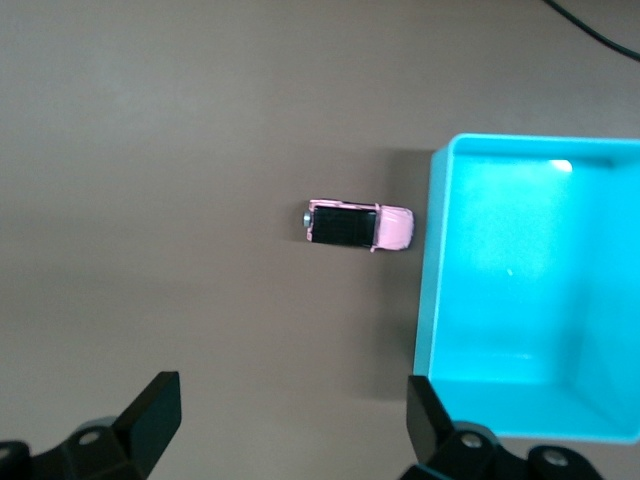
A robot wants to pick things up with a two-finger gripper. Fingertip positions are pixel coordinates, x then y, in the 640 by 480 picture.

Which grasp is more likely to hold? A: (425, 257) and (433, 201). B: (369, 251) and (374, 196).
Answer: B

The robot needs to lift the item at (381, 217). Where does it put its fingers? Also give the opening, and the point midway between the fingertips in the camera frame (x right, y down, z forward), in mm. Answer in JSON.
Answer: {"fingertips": [[357, 252], [362, 195]], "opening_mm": 70, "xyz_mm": [45, -21, 472]}

